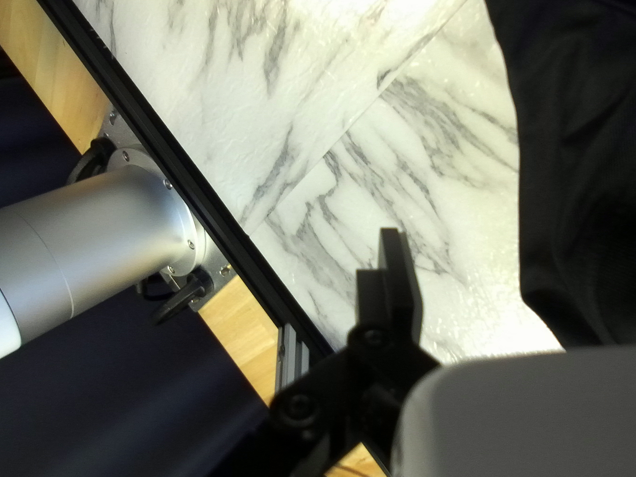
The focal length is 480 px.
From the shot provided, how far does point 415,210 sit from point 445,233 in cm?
2.2

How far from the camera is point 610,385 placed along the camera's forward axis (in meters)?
0.069

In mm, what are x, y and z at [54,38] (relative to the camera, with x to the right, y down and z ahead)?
(-240, -182, 451)

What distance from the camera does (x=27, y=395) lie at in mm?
604

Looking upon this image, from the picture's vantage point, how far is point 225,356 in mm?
742

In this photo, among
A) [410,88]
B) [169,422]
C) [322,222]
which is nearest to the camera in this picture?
[410,88]

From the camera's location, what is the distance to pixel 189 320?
0.744 metres

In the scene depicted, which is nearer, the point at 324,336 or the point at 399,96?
the point at 399,96

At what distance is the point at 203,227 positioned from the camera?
0.421 m

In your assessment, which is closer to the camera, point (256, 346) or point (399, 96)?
point (399, 96)

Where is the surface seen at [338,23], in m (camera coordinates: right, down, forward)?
(0.011, -0.114, 0.255)

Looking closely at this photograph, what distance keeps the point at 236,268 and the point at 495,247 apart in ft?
0.701

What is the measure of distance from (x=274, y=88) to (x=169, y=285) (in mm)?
275

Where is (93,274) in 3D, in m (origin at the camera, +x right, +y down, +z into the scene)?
(-0.171, 0.027, 0.372)

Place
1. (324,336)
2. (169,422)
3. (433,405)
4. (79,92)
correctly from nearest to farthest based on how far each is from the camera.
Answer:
(433,405), (324,336), (79,92), (169,422)

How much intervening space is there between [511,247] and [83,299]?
0.313m

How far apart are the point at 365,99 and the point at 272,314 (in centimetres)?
19.4

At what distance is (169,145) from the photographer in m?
0.396

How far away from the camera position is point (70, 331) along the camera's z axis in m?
0.657

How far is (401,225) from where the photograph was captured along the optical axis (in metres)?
0.284

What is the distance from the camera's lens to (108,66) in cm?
39.2

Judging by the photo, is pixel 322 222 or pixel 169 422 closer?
pixel 322 222

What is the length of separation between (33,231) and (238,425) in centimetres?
46.8
